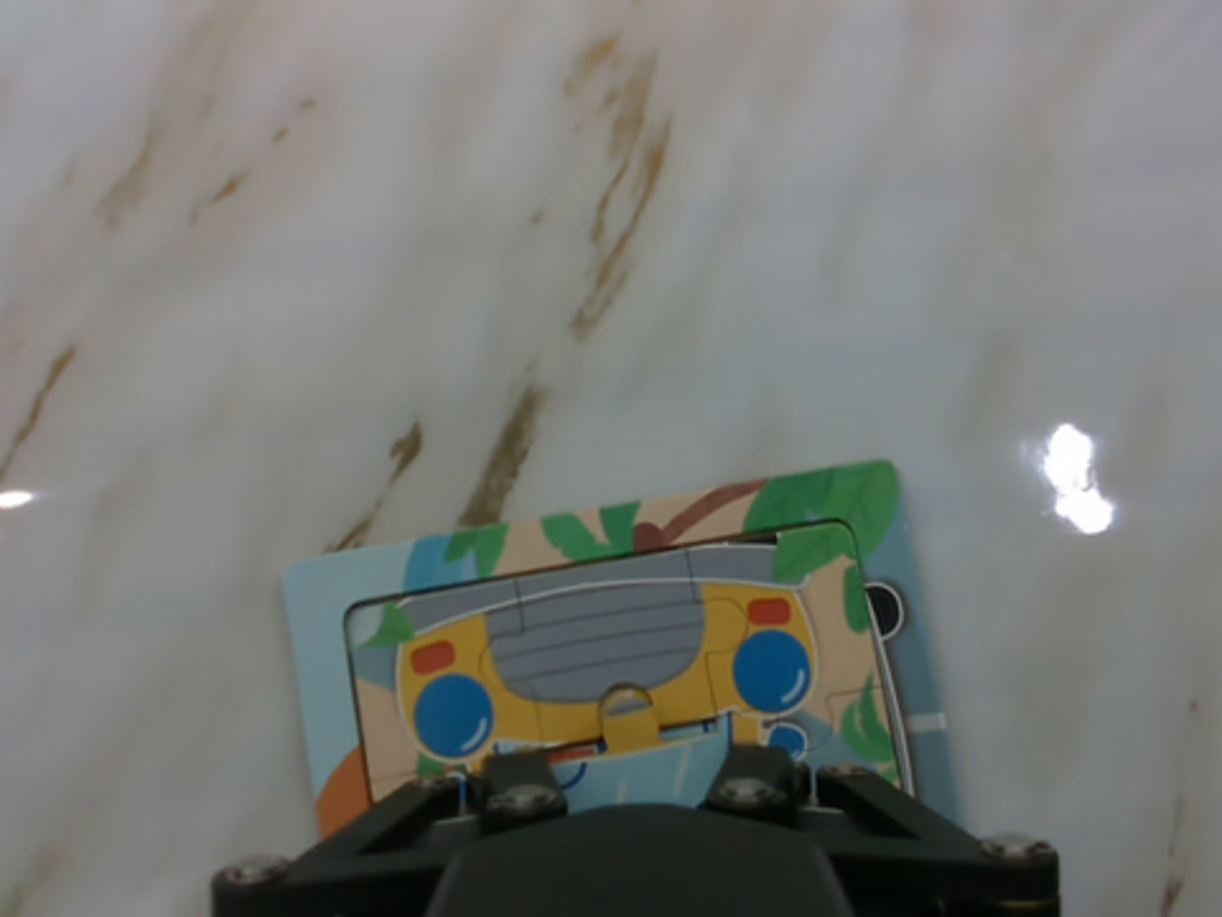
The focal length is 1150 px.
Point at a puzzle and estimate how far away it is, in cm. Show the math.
Position in the image: (630, 635)
Opposite edges: (305, 732), (921, 635)
Span in the image = √((921 - 305)² + (732 - 635)²) = 624 px
Physical span ≈ 14.5 cm
Depth = focal length × physical span / span in the image = 1150 × 14.5 / 624 = 26.7 cm
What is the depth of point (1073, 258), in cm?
28.1
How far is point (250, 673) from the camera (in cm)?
27.0
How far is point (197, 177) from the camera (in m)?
0.278
